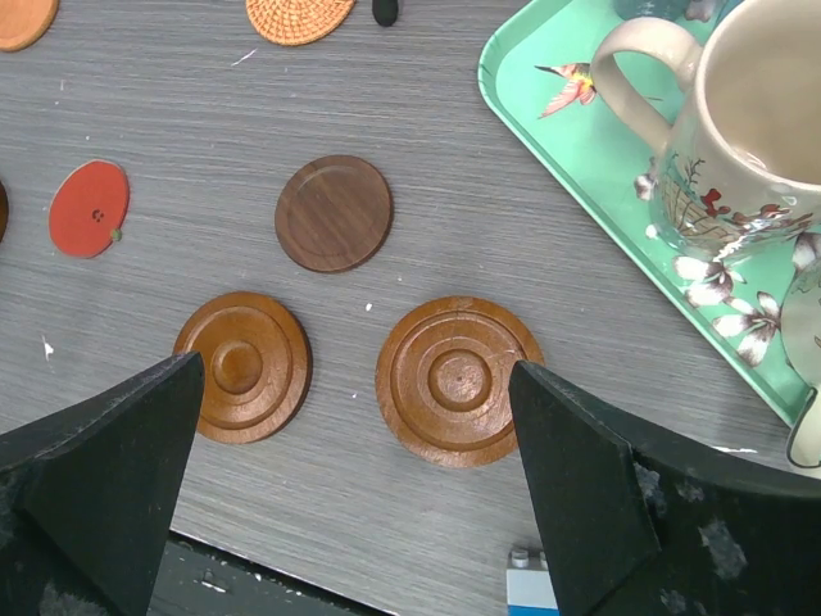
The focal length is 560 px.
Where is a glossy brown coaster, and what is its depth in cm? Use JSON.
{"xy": [456, 345], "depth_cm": 36.1}
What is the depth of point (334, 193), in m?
0.407
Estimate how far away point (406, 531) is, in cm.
35.7
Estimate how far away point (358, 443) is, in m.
0.376
